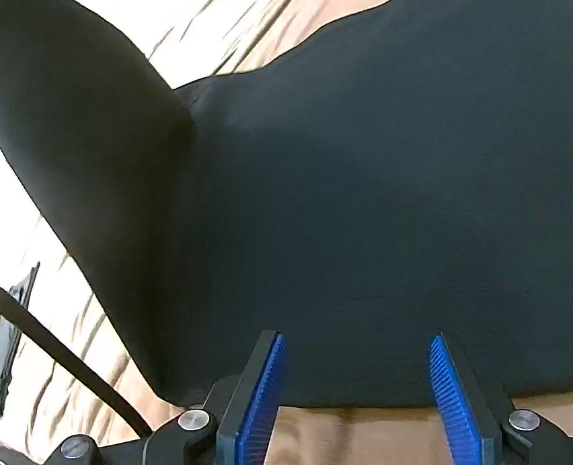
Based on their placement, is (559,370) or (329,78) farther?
(329,78)

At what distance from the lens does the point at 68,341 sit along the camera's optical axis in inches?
17.29

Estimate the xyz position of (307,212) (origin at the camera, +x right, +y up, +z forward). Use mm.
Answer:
(13, 12, 258)

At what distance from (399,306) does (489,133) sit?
0.332 feet

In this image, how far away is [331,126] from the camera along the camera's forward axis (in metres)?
0.275

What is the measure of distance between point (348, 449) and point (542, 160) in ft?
0.551

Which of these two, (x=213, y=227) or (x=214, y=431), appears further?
(x=213, y=227)

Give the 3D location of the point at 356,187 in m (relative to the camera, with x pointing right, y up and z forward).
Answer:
(0.040, 0.026, 0.240)

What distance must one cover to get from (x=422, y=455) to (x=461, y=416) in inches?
4.06

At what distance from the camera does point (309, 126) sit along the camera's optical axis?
29.0 cm

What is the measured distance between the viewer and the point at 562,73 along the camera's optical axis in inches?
7.17

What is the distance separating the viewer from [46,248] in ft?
2.098

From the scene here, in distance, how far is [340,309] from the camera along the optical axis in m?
0.214

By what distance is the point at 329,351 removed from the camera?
0.208m

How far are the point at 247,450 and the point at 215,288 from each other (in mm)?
214

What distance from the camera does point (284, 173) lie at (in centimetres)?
28.7

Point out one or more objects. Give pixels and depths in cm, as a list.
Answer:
- black knit garment (431, 187): 20.7 cm

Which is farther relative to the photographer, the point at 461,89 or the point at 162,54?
the point at 162,54
